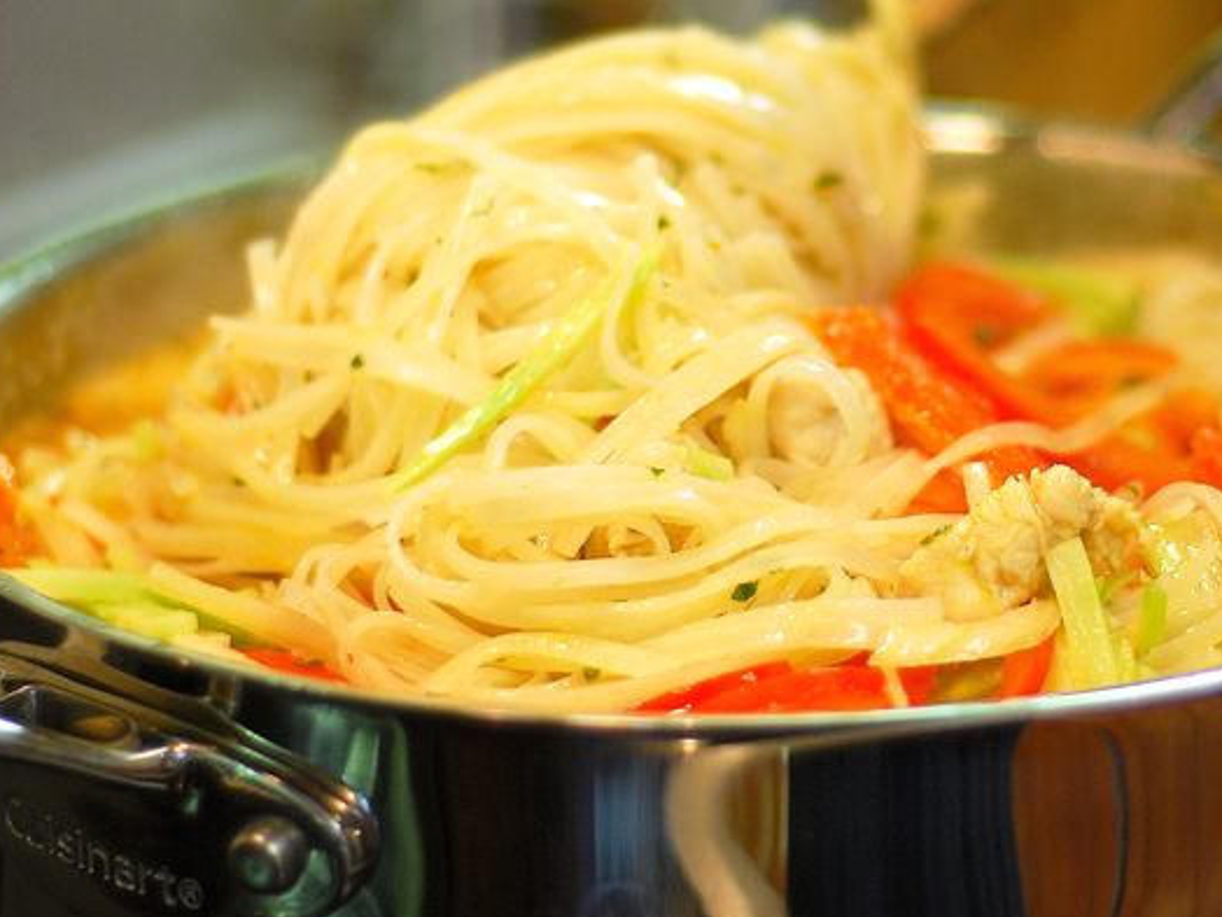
**Estimate the distance that separates pixel column 374, row 733 and the chicken piece at column 1020, row 544.**
92 millimeters.

**Estimate the distance that separates pixel column 57, row 288 and the sliced red bell pepper at column 1001, row 316.**
166 millimeters.

**Estimate the distance that separates pixel column 1206, row 563 and the sliced celery at column 521, row 376.**
103 millimeters.

**What's the camera's distance to the sliced celery at column 521, row 376?**
418 millimeters.

**is the chicken piece at column 1020, row 544 behind the sliced red bell pepper at column 1001, row 316 depth-wise
(Y/N)**
N.

**What's the depth to pixel column 406, row 311?**
436 millimeters.

